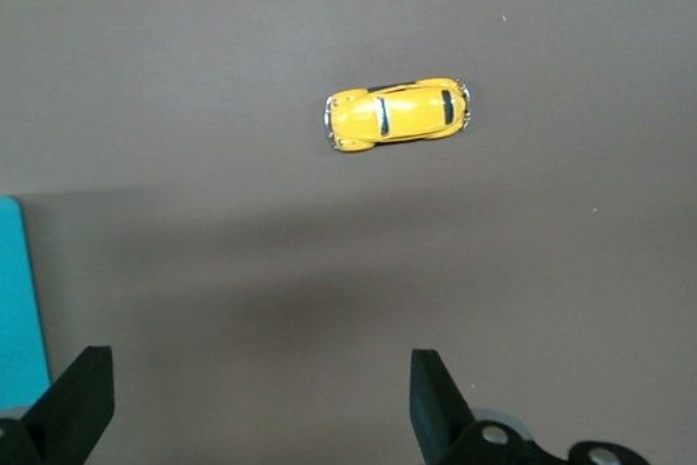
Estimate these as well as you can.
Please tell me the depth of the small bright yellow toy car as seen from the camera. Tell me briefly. 378 mm.
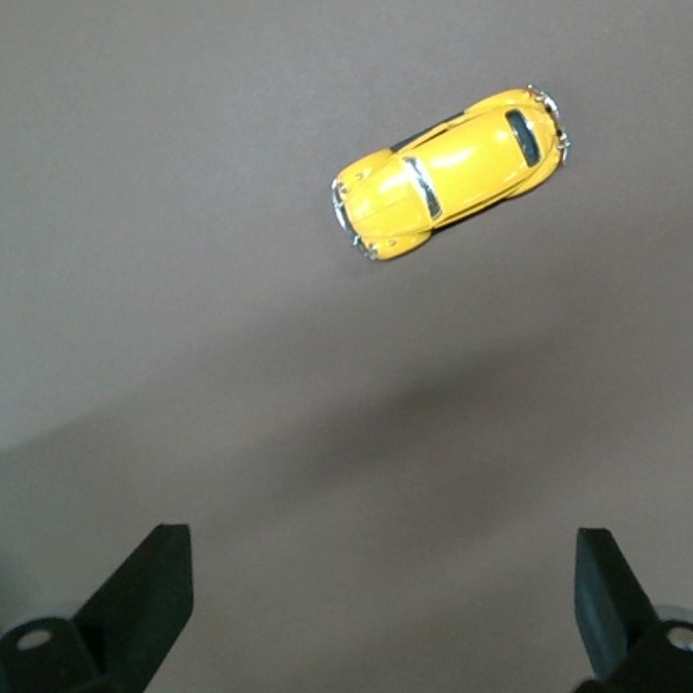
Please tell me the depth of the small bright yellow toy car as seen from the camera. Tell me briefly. 287 mm.
